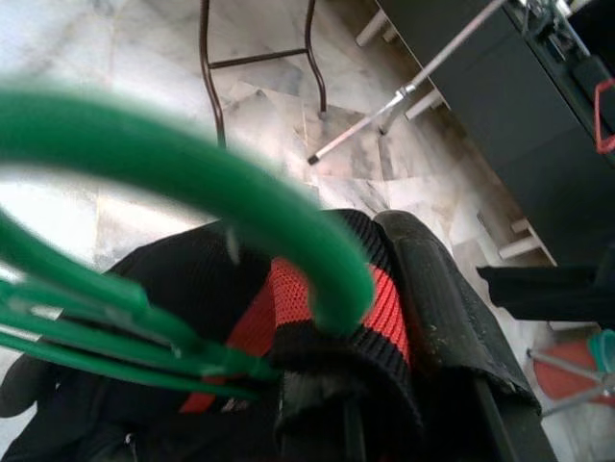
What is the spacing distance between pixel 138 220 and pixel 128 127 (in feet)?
2.94

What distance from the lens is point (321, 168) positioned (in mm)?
1261

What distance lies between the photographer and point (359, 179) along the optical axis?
4.425 feet

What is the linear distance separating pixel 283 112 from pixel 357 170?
0.32 m

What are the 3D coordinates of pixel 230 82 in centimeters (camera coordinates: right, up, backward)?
(-24.9, 43.5, -117.9)

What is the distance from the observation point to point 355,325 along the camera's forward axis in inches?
2.71

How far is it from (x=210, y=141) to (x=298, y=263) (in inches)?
1.01

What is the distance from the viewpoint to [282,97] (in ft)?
4.21

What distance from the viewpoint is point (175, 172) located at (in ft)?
0.19

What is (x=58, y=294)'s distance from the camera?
8.9 cm

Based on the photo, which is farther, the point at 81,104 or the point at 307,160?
the point at 307,160

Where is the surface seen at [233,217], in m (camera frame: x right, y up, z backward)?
(-0.012, 0.001, -0.059)

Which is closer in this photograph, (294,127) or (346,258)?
(346,258)

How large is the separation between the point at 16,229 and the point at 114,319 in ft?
0.10

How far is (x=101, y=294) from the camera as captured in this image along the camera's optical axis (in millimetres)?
93

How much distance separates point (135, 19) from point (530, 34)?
47.27 inches

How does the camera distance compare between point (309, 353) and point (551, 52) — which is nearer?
point (309, 353)

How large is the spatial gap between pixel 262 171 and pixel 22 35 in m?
1.13

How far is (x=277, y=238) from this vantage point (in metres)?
0.06

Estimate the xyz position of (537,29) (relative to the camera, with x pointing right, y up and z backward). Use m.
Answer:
(0.738, 0.641, -1.269)

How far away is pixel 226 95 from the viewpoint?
1.15 metres

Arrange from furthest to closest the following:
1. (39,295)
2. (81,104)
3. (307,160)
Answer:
(307,160) > (39,295) > (81,104)

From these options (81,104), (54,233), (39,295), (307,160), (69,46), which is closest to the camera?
(81,104)
